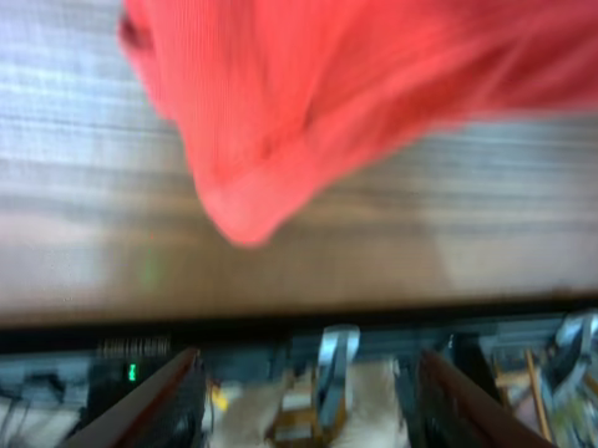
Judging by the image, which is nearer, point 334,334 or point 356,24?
point 356,24

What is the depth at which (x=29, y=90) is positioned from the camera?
149 mm

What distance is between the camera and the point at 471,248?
0.834 feet

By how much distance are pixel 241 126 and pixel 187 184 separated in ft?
0.147

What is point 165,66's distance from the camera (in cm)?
14.3

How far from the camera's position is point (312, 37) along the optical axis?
141mm

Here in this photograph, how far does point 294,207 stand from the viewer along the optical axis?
200mm

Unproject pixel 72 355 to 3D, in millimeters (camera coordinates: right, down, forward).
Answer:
(-142, 83, 257)

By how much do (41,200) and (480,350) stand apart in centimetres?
31.1

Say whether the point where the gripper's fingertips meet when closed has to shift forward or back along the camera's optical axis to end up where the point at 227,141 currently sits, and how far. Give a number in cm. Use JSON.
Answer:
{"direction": "forward", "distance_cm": 7.2}

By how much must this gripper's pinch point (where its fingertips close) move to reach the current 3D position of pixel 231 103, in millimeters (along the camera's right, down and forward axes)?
(-28, -80, 61)

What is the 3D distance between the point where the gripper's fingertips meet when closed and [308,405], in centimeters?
25.3

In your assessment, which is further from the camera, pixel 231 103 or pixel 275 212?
pixel 275 212

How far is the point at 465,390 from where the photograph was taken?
0.070 m

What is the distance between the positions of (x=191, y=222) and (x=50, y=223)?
0.067 m

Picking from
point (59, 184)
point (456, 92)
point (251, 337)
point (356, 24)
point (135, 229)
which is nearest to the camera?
point (356, 24)

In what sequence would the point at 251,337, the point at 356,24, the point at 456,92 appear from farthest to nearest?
the point at 251,337
the point at 456,92
the point at 356,24

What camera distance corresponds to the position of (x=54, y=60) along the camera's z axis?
141mm

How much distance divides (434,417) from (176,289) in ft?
0.669

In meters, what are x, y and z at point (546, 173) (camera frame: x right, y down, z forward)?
(0.131, -0.027, 0.208)

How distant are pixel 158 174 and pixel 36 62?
2.40 inches

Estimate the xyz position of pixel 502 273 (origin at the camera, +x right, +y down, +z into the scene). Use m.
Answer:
(0.146, 0.035, 0.283)

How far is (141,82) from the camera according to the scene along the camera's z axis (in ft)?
0.493

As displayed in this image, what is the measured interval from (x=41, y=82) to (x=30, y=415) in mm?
263

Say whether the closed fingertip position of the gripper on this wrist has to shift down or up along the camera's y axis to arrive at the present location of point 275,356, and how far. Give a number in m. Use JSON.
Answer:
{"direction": "down", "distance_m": 0.056}

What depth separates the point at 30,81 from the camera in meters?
0.146
